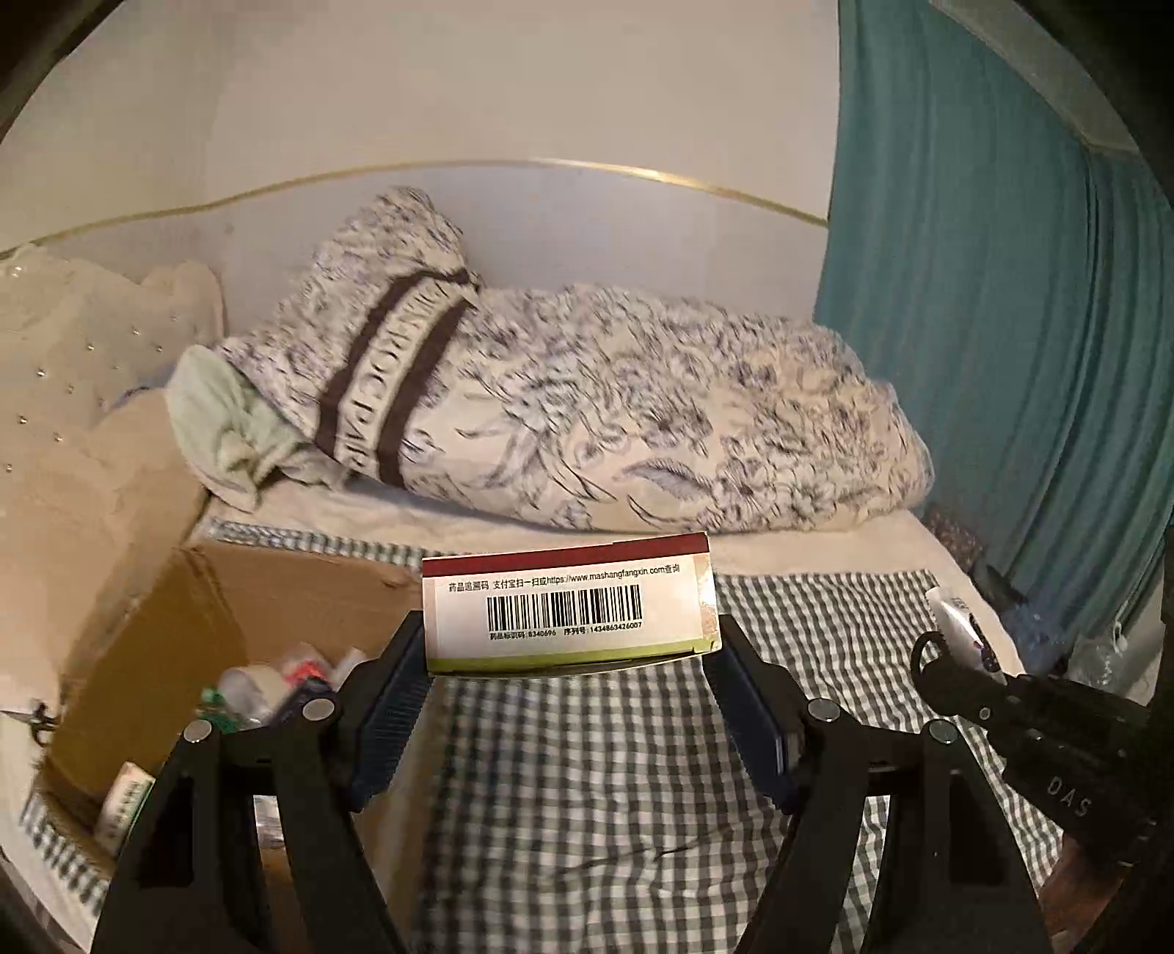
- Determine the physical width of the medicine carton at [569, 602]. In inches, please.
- 1.1 in
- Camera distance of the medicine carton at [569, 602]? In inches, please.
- 4.1 in
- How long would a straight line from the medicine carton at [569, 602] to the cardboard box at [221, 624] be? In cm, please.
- 38.4 cm
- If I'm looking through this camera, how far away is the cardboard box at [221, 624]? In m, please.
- 0.308 m
